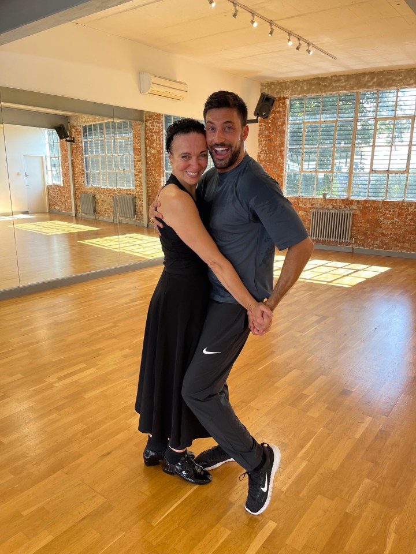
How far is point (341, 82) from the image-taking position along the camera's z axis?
867 centimetres

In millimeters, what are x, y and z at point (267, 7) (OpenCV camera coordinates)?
(727, -3285, 5164)

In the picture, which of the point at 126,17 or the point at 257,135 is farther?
the point at 257,135

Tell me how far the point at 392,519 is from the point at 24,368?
278cm

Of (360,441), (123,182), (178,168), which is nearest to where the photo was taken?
(178,168)

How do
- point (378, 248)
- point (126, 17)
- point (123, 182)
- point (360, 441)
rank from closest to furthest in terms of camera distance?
point (360, 441) < point (126, 17) < point (123, 182) < point (378, 248)

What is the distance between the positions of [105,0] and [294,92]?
22.8ft

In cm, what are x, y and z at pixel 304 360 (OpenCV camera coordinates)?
(83, 72, 366)

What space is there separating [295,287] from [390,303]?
1.30 meters

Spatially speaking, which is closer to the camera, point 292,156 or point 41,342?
point 41,342

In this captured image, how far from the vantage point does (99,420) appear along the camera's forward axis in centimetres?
270

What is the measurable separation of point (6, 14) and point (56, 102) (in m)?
1.78

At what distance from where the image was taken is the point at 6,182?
209 inches

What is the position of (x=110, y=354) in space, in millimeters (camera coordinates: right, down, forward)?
(-851, 675, 3689)

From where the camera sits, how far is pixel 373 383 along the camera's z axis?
326 centimetres

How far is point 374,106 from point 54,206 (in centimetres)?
648

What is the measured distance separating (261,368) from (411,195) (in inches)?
258

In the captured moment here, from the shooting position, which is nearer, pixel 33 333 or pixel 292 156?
pixel 33 333

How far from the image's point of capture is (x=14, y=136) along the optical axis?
524cm

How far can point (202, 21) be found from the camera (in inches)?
220

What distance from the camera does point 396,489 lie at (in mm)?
2145

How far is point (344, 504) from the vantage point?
2.03 metres

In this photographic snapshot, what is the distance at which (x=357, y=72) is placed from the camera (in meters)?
8.44
